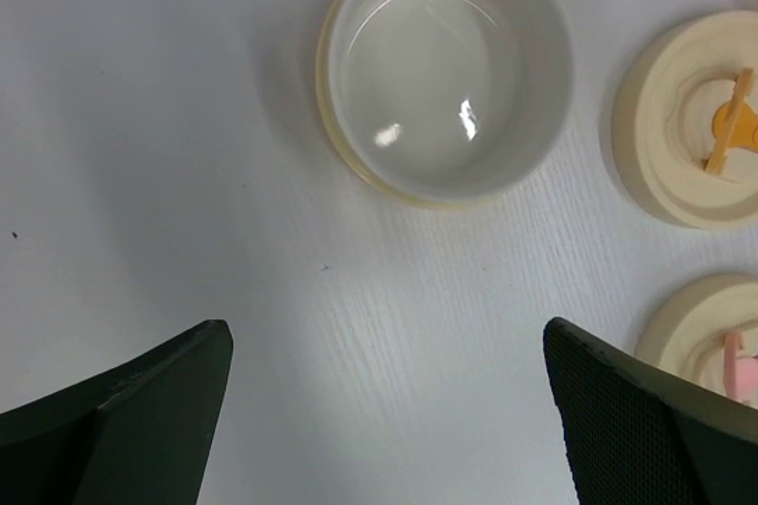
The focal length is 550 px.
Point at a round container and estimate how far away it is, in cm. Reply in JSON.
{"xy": [676, 87], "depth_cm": 28.7}
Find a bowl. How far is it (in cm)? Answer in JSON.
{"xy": [444, 63], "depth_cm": 27.0}
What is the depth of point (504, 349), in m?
0.310
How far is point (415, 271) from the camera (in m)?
0.294
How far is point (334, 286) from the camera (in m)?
0.289
